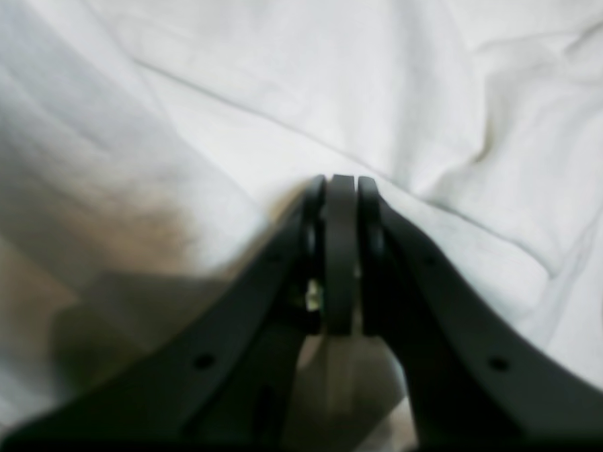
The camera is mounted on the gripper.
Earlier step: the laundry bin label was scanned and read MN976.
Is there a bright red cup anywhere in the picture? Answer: No, there isn't.
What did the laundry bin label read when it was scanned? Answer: MN976
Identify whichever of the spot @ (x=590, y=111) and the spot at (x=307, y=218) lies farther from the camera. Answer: I'd go with the spot @ (x=590, y=111).
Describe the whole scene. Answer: A black gripper reaches up from the bottom of the view, with its tips close together against pale, wrinkled cloth. The cloth is white to light grey, with folds and long seams or edges across it. A tan surface or tan-looking area shows at the lower left, with dark shadows near the gripper.
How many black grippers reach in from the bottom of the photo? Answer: There is one black gripper.
